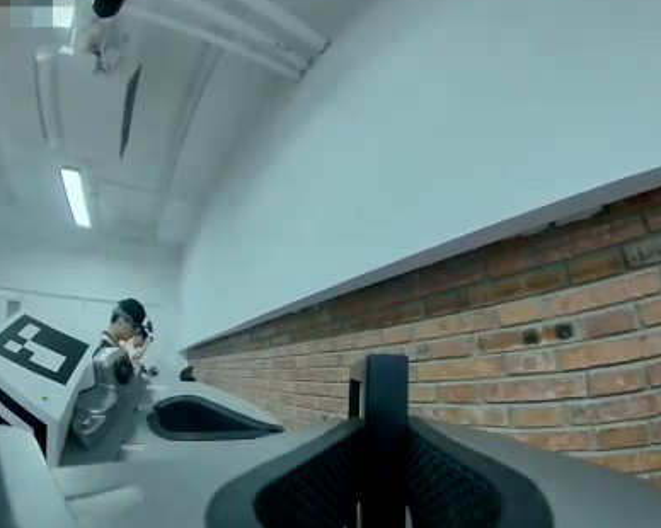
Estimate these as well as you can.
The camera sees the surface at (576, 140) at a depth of 11.9 inches.
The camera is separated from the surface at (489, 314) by 19.9 inches.
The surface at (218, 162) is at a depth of 99.1 inches.
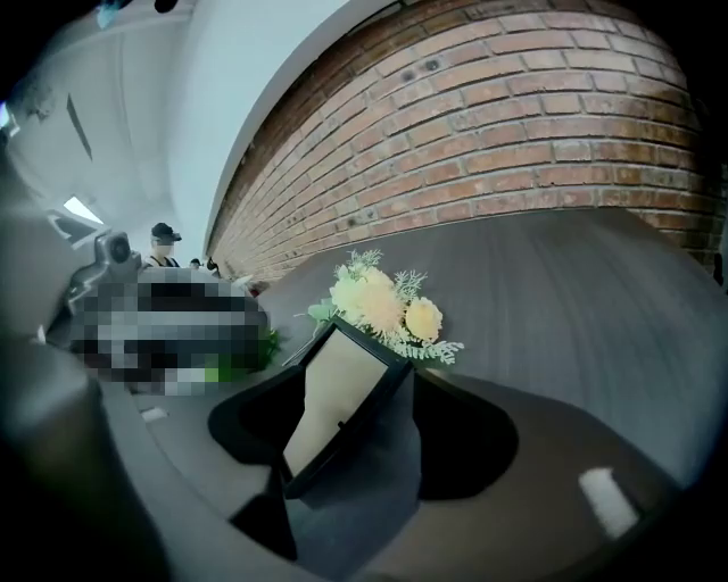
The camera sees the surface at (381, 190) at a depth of 20.5 inches.
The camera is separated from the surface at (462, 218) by 17.3 inches.
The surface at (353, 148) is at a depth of 18.7 inches.
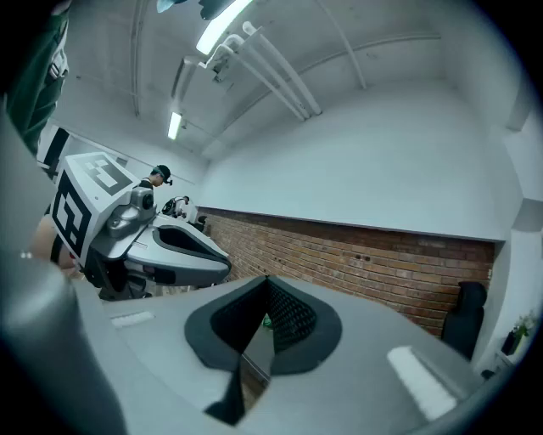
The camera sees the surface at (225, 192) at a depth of 96.0 inches.
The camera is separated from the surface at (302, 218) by 43.9 inches.
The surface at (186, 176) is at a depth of 146.2 inches.
